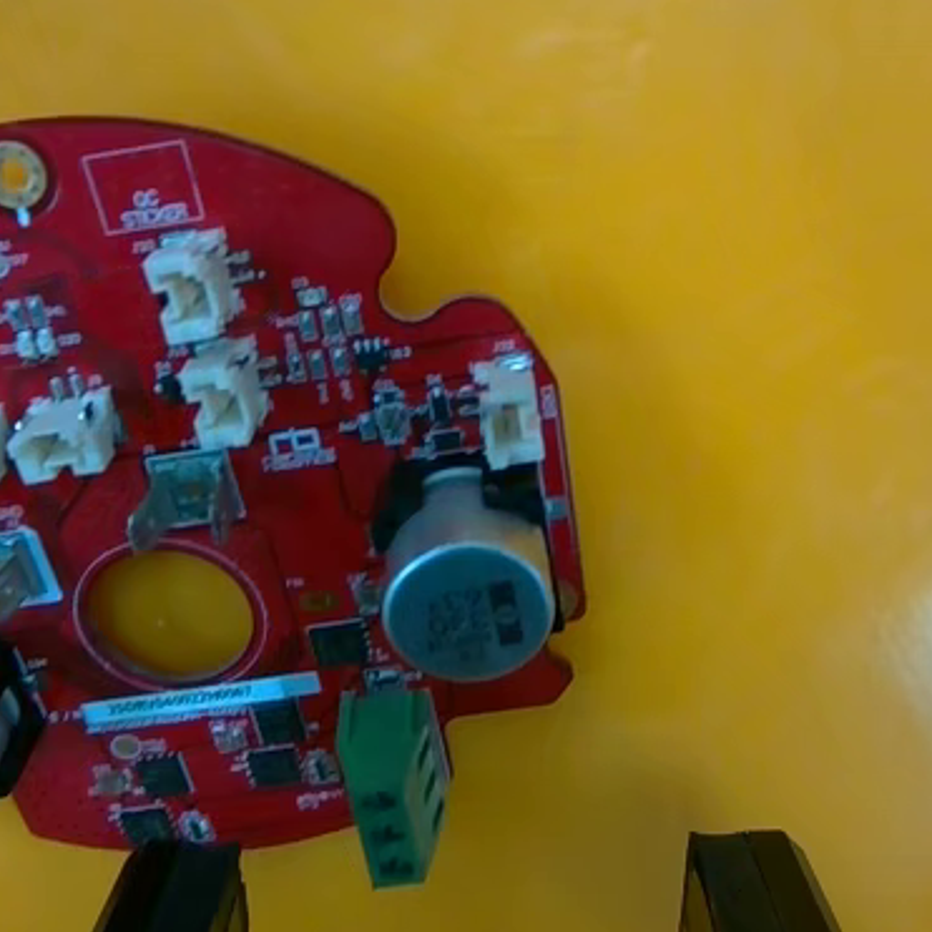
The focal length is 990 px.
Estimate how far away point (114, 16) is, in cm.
9.9
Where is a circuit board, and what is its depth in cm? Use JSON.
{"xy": [74, 355], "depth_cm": 9.5}
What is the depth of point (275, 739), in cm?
11.7
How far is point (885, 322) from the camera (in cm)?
10.9
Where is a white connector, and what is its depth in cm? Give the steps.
Pixel: (192, 282)
Edges: (179, 234), (204, 339)
Apparent span = √((204 - 179)² + (339 - 234)²) = 108 px
Actual span ≈ 1.0 cm
Distance from the camera = focal length × actual span / apparent span = 990 × 1.0 / 108 = 9.2 cm
